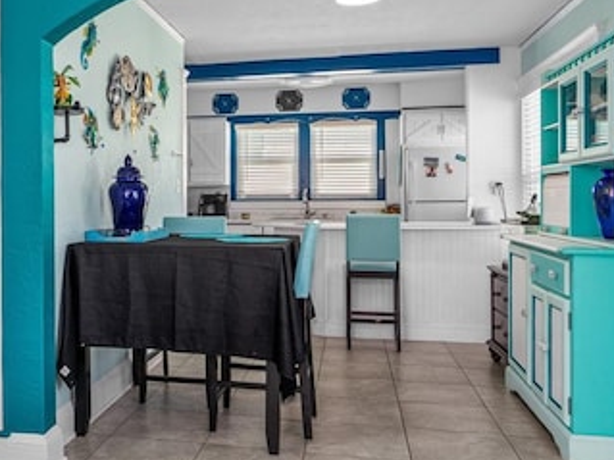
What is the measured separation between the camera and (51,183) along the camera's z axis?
8.43ft

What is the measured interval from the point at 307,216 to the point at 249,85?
174cm

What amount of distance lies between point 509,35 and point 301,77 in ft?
6.55

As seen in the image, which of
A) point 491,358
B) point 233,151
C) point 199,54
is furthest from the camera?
point 233,151

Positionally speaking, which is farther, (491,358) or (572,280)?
(491,358)

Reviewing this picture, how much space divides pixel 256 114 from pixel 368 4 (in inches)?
123

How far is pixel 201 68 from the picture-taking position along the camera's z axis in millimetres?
6029

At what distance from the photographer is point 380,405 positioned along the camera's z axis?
350 cm

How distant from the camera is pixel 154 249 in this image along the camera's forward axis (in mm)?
2830

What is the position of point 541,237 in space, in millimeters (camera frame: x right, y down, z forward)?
(1338, 31, 3396)

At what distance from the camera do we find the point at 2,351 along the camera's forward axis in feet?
8.46

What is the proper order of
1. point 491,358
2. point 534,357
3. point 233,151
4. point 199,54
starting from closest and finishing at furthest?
1. point 534,357
2. point 491,358
3. point 199,54
4. point 233,151

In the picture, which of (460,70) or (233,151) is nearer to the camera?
(460,70)

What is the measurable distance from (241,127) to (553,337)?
5002 mm

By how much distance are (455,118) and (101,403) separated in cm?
469

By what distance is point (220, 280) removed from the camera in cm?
278

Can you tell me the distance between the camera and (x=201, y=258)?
2793 mm

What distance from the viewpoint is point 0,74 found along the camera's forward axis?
2466 millimetres

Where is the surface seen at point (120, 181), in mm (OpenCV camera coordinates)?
(-1068, -281, 3245)

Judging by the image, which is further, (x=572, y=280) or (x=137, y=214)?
(x=137, y=214)

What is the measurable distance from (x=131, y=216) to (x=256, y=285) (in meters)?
0.98

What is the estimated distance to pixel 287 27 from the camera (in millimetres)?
4698

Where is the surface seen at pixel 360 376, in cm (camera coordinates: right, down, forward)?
(35, 97, 403)
